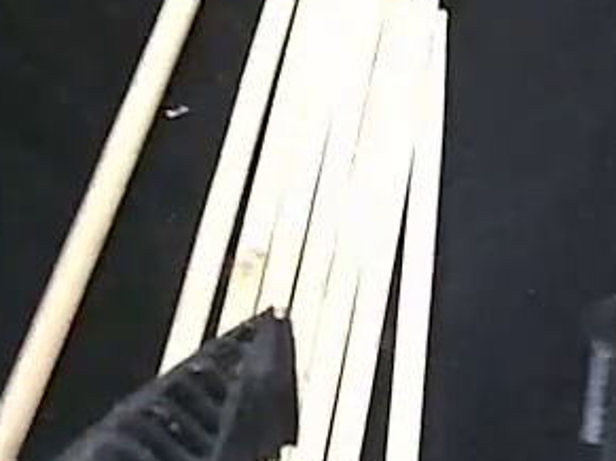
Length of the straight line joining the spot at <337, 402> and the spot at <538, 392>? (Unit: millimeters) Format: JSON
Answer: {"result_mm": 38}
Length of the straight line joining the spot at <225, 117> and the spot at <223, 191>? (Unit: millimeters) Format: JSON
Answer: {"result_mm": 15}
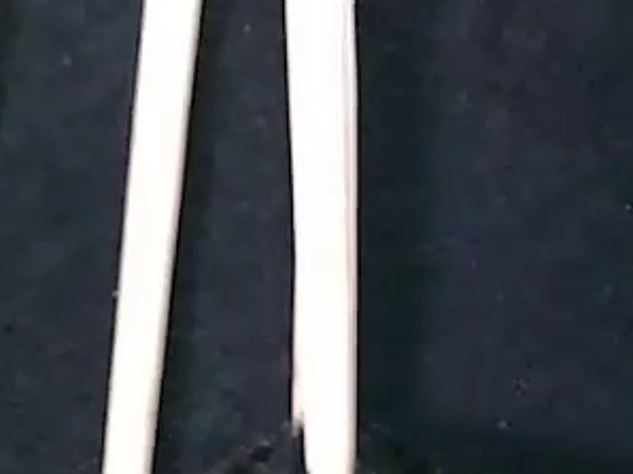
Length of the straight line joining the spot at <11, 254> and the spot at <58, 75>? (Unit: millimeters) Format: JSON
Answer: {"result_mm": 22}
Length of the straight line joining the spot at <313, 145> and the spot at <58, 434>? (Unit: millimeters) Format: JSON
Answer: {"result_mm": 50}
